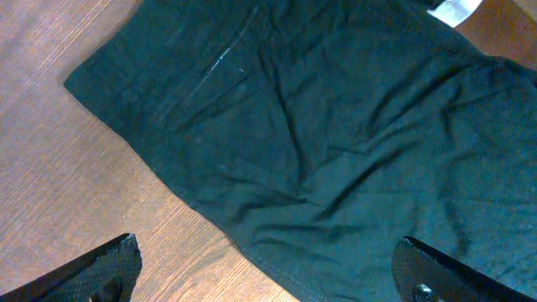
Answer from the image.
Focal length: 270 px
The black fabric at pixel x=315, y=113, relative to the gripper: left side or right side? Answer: Looks like right.
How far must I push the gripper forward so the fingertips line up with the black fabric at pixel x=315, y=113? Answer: 213 millimeters in the pointing direction.
